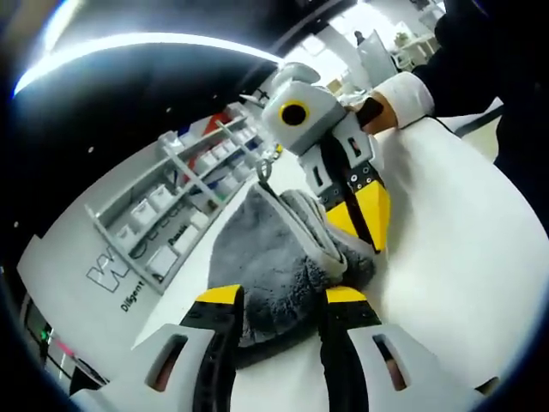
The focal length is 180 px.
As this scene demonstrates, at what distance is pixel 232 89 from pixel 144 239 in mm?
4152

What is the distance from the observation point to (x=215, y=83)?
3.25 metres

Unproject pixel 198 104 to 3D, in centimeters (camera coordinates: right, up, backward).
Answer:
(-179.5, 229.6, -338.3)

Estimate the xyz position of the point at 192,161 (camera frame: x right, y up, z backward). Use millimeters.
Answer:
(-1669, 862, -3223)

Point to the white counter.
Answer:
[446,257]

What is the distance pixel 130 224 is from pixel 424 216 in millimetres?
2535

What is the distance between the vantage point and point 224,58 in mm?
2669

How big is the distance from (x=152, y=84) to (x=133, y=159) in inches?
54.06

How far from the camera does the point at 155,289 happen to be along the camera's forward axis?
189.2 cm

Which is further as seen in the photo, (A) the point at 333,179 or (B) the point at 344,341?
(A) the point at 333,179

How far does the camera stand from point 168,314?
0.43m

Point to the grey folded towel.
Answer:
(279, 257)

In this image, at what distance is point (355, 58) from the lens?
3112 mm

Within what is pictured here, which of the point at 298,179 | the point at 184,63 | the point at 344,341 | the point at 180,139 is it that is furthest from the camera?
the point at 180,139

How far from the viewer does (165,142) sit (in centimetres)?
239.1

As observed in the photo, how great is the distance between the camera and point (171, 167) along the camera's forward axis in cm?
273.2

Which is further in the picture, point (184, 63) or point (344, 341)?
point (184, 63)

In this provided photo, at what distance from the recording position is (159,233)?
229.0 cm

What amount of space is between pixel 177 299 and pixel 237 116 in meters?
4.85
